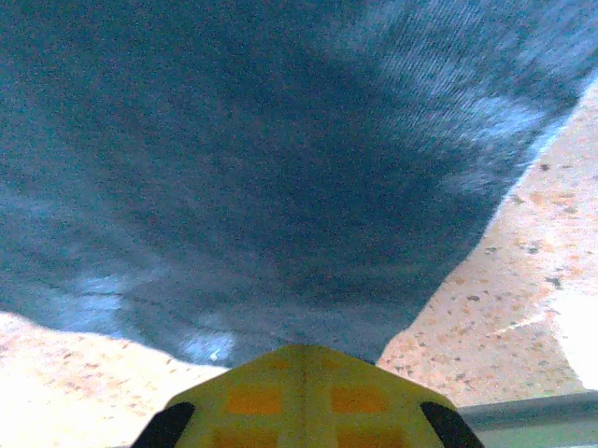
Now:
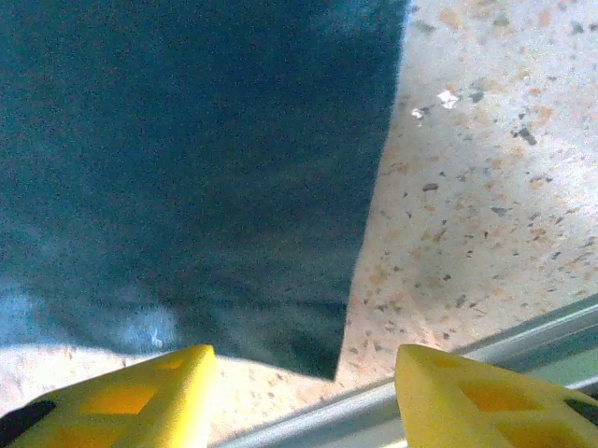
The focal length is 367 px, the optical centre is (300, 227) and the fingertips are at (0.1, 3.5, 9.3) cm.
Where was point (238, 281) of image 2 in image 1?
[300, 328]
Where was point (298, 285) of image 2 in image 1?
[344, 340]
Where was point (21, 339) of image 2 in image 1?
[96, 329]
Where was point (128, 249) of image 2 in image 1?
[226, 287]
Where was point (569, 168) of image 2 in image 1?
[576, 311]
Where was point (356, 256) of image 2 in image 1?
[398, 331]
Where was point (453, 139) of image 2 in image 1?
[504, 272]
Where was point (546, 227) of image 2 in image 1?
[544, 343]
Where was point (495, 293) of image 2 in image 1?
[487, 377]
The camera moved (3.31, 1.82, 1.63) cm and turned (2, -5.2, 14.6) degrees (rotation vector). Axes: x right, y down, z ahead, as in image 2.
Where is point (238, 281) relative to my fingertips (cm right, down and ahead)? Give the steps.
Match in image 1: (300, 328)
Lens distortion: small
With the camera's turn undone = (300, 328) rotated by (-2, 5.2, -14.6) degrees = (361, 335)
Shift in x = 361 − 238 = 123 px
Pixels from centre = 361 − 300 = 61 px
Depth = (focal length × move right − pixels from centre × move ahead) / shift = (367 × 3.31 − 61 × 1.63) / 123 = (1214.77 − 99.43) / 123 = 1115.34 / 123 = 9.1 cm
Right of the camera = (x − centre x) × depth / focal length = (238 − 300) × 9.1 / 367 = -1.5 cm
Down from the camera = (y − centre y) × depth / focal length = (281 − 227) × 9.1 / 367 = 1.3 cm
Offset = (right, down, depth) − fingertips = (-1.5, 1.3, 9.1) − (0.1, 3.5, 9.3) = (-1.6, -2.2, -0.2) cm
Between the fingers? no
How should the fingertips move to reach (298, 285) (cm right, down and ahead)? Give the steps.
Match in image 1: (344, 340)
Lens distortion: small
With the camera's turn undone = (344, 340) rotated by (-2, 5.2, -14.6) degrees = (408, 337)
Shift in x = 408 − 298 = 110 px
Pixels from centre = 408 − 300 = 108 px
Depth = (focal length × move right − pixels from centre × move ahead) / shift = (367 × 3.31 − 108 × 1.63) / 110 = (1214.77 − 176.04) / 110 = 1038.73 / 110 = 9.4 cm
Right of the camera = (x − centre x) × depth / focal length = (298 − 300) × 9.4 / 367 = -0.1 cm
Down from the camera = (y − centre y) × depth / focal length = (285 − 227) × 9.4 / 367 = 1.5 cm
Offset = (right, down, depth) − fingertips = (-0.1, 1.5, 9.4) − (0.1, 3.5, 9.3) = (-0.2, -2.0, 0.1) cm
Between the fingers? maybe
